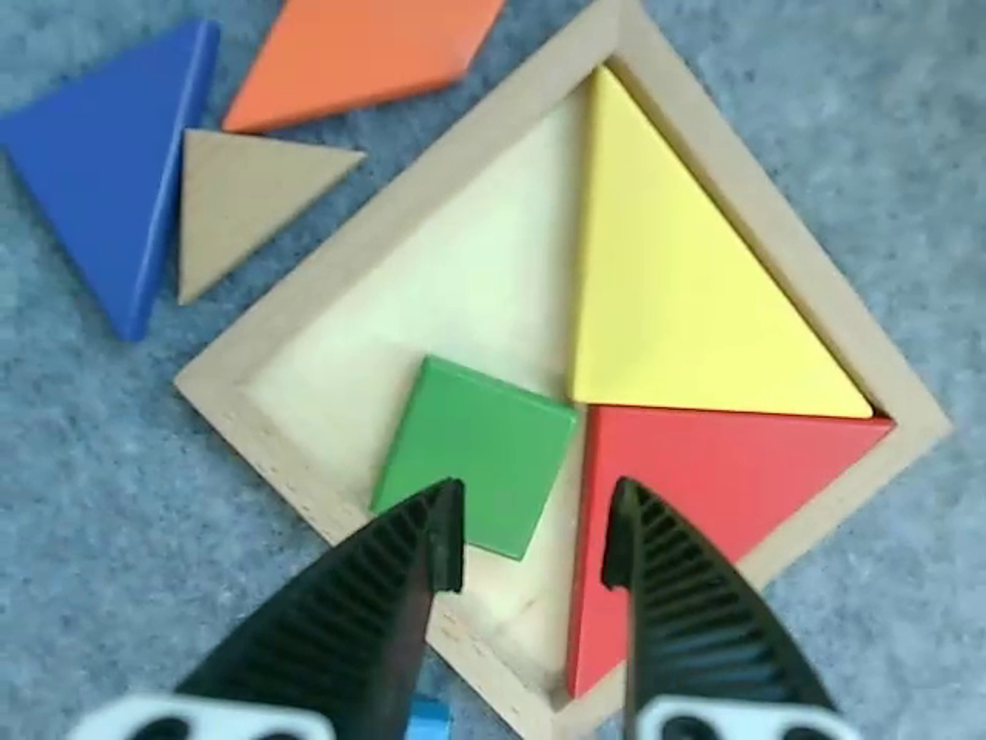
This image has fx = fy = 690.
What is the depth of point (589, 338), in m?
0.14
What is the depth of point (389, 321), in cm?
14.6
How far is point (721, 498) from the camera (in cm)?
15.3
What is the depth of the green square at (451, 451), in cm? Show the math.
True size ≈ 3.5 cm
Edges: (397, 431), (551, 488)
Apparent size = √((551 − 397)² + (488 − 431)²) = 164 px
Distance from the camera = focal length × true size / apparent size = 690 × 3.5 / 164 = 14.7 cm
